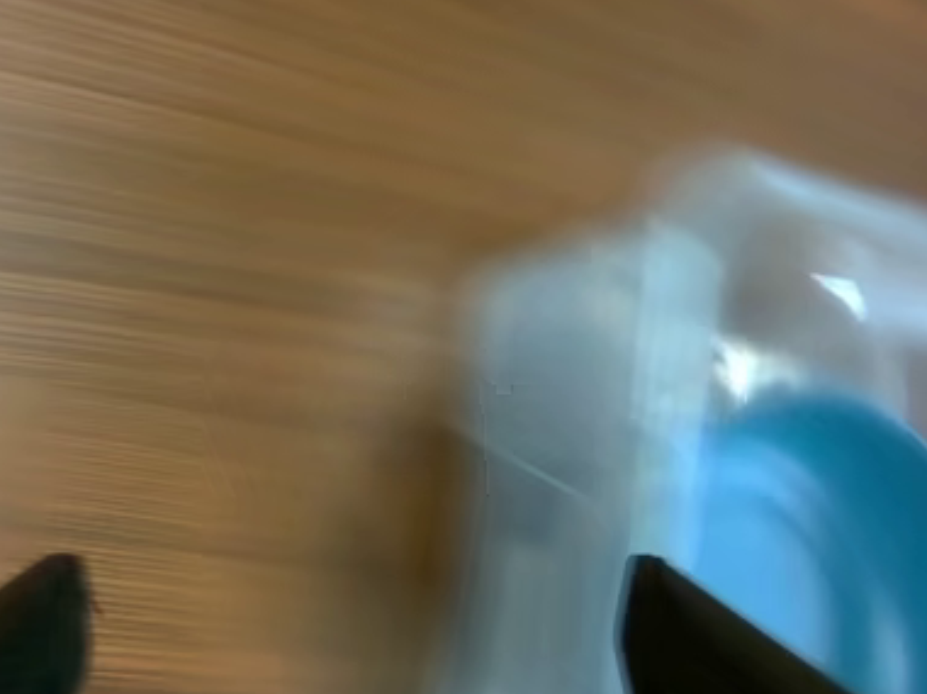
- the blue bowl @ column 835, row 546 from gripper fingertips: 34.3 centimeters
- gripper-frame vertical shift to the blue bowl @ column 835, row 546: down 17.7 centimeters
